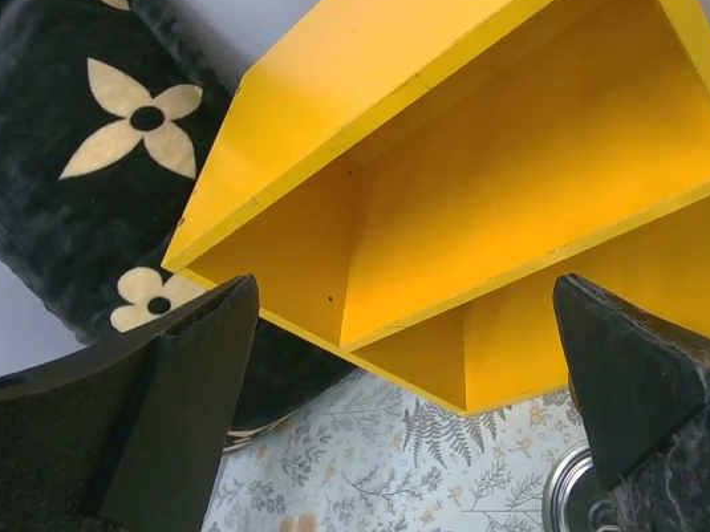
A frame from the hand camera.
the lid offset from gripper (L/R)	Right: 11 cm
range to the lid	32 cm
